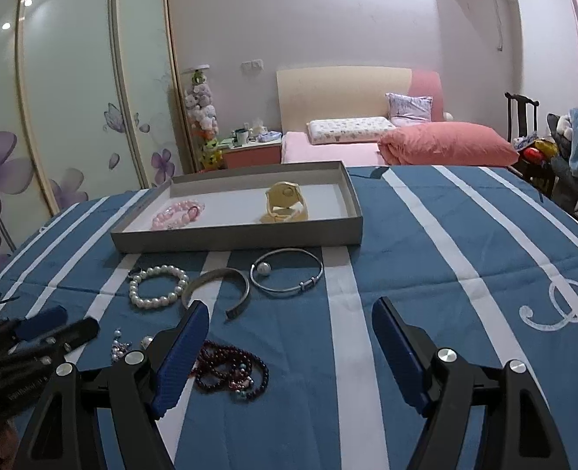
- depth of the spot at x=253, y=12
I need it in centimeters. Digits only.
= 165.5
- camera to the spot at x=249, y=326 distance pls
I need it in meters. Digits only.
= 0.209
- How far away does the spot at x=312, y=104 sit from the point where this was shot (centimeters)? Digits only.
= 202.2
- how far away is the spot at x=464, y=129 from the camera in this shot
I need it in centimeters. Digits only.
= 108.7
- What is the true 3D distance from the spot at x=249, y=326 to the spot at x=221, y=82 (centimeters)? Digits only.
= 231.0
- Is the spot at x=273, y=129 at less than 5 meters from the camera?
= yes
